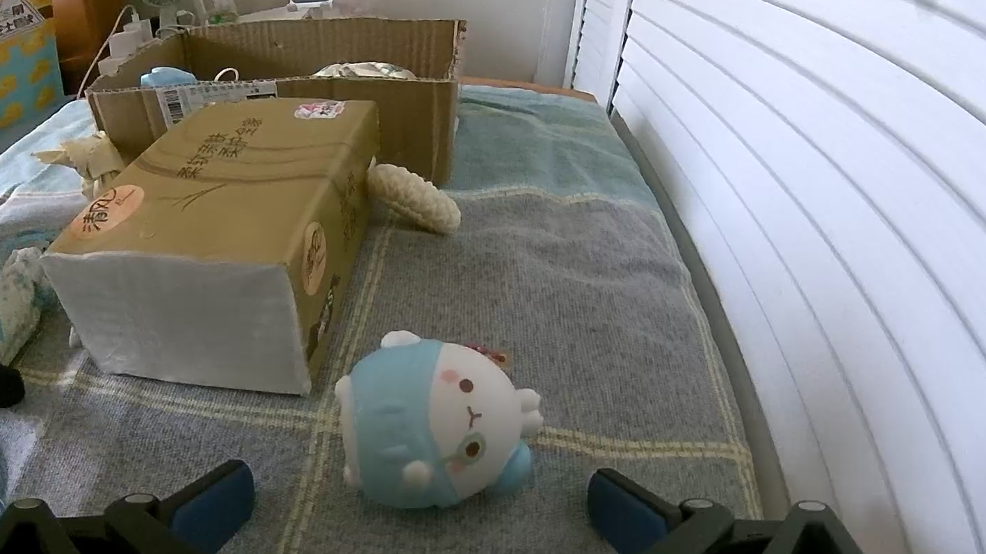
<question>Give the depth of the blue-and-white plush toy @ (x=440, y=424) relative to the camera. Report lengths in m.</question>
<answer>0.125 m</answer>
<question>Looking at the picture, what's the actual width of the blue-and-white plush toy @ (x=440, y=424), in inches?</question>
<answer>2.2 in</answer>
